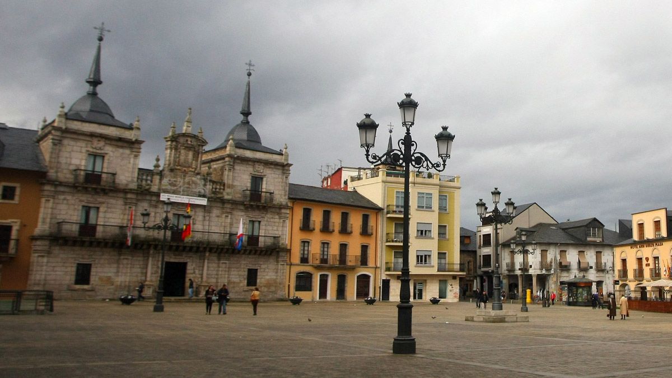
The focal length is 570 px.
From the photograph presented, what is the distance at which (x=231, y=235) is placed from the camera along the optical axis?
47.9 meters

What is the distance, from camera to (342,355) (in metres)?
12.7

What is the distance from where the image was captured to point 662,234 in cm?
5062

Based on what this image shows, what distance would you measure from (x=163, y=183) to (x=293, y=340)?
31.9 m

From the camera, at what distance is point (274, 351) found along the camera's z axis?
13164 mm

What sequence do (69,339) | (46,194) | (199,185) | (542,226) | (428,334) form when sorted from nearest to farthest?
(69,339)
(428,334)
(46,194)
(199,185)
(542,226)

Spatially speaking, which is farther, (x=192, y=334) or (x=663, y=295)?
(x=663, y=295)

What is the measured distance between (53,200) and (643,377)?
3899cm

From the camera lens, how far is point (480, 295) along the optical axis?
51.1 metres

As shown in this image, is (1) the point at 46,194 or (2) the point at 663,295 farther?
(2) the point at 663,295

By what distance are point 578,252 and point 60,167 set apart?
56.9m

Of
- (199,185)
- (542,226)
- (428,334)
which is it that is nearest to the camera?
(428,334)

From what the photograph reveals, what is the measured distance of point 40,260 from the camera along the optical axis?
38.9m

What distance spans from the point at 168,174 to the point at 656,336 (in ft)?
119

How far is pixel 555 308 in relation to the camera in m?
45.5

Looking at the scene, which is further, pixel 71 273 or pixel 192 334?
pixel 71 273

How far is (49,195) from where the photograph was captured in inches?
1561

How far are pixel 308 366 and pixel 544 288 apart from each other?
63.0 metres

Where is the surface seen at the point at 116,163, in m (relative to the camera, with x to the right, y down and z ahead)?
(-16.52, -1.94, 42.97)

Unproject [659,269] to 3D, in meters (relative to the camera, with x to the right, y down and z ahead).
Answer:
(28.60, 7.08, 50.56)

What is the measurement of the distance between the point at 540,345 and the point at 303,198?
37763 millimetres

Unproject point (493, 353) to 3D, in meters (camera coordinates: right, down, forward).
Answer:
(3.76, 3.94, 13.69)

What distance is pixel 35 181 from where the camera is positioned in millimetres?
39438
